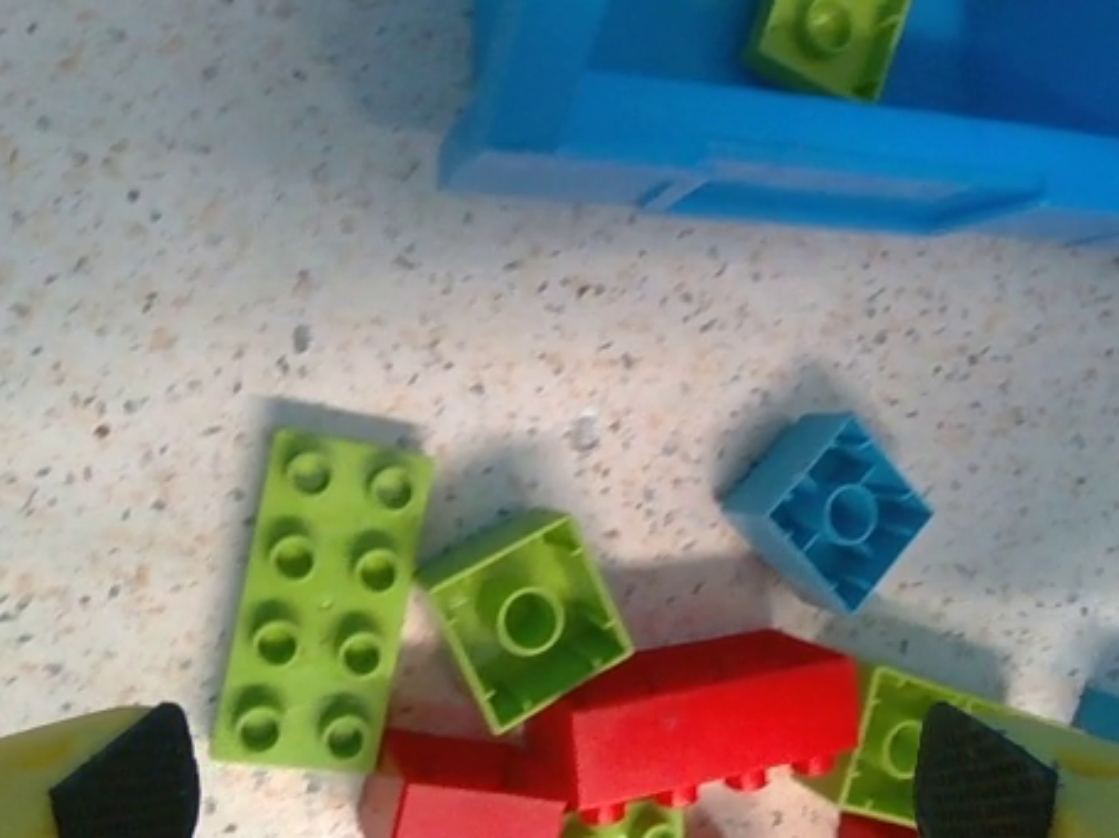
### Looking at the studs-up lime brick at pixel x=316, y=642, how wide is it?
My estimate is 1.2 inches.

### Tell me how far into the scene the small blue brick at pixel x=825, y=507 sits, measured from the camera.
Approximately 8.1 inches.

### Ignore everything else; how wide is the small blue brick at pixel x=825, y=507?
I'd say 1.4 inches.

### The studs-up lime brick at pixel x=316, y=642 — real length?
2.4 inches, roughly.

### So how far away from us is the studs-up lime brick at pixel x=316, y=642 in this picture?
Close to 7.2 inches.

